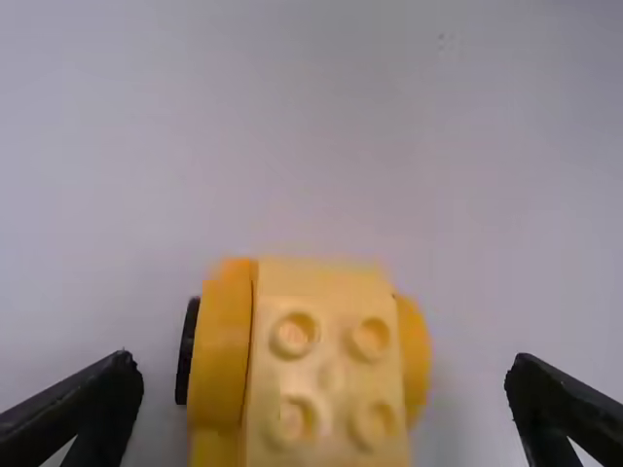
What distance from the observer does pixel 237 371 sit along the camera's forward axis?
7.7cm

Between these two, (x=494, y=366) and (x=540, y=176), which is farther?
(x=540, y=176)

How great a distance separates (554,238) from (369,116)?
0.096m

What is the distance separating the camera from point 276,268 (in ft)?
0.285

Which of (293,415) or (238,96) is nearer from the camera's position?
(293,415)

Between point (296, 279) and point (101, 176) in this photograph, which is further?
point (101, 176)

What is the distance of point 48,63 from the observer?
13.5cm

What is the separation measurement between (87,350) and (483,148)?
0.173 meters

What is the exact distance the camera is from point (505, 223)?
159 millimetres

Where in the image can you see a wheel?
(187,350)

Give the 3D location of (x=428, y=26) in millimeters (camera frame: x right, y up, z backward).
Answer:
(60, 116, -207)

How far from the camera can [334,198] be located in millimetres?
142

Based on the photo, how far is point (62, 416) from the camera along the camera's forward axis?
68 mm

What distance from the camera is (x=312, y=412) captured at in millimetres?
71

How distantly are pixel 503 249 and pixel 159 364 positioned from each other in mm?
132

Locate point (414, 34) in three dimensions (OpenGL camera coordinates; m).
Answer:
(0.050, 0.108, -0.200)

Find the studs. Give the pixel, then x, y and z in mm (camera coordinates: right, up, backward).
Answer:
(295, 334), at (-5, -20, -78)

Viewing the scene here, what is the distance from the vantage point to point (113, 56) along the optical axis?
143mm

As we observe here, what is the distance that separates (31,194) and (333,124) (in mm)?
108
